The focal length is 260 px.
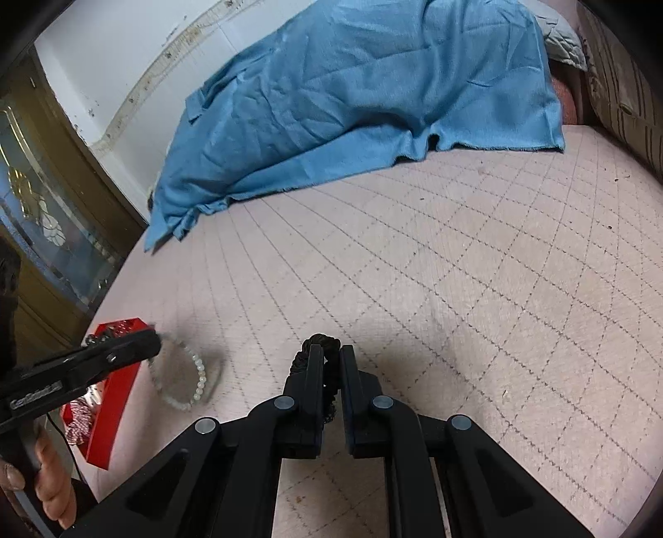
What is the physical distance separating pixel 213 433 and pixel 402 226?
23.3 cm

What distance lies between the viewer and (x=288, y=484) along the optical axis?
12.9 cm

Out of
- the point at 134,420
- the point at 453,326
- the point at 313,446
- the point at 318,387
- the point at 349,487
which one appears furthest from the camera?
the point at 134,420

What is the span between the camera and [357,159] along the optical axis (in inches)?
14.52

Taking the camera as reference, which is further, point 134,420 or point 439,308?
point 134,420

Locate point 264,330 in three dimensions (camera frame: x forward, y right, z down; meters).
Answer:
(0.231, -0.058, 0.042)

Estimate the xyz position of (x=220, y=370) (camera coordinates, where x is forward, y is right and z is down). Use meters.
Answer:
(0.220, -0.102, 0.081)

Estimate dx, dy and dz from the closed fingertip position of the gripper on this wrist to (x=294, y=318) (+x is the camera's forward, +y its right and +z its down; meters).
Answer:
(0.096, -0.030, -0.007)

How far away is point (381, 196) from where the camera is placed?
28.5 cm

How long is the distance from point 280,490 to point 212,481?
0.371 ft

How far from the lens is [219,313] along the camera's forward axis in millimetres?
276

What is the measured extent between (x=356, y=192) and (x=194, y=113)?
0.705 m

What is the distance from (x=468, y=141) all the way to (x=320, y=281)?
297 mm

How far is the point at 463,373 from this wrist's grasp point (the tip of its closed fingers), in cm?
8.5

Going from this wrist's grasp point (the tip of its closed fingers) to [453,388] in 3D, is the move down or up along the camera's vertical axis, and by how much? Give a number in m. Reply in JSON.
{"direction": "down", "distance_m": 0.026}

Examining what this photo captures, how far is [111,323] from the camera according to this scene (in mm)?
342

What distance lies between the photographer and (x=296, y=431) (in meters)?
0.068

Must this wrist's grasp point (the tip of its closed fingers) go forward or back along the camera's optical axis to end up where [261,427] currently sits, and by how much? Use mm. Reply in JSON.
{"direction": "back", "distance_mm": 64}

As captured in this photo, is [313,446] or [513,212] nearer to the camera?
[313,446]

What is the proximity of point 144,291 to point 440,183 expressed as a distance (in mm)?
564

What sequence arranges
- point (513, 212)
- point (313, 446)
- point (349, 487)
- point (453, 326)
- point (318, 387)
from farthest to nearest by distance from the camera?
1. point (513, 212)
2. point (453, 326)
3. point (349, 487)
4. point (318, 387)
5. point (313, 446)

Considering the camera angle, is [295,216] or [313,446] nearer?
[313,446]

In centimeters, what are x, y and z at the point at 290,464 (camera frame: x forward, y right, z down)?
(13.9, -2.5, 12.1)

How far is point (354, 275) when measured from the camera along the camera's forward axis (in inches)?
8.95

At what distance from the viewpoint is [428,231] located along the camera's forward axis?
0.221 meters

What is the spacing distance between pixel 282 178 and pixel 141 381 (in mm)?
408

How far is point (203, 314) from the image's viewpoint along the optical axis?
0.288 meters
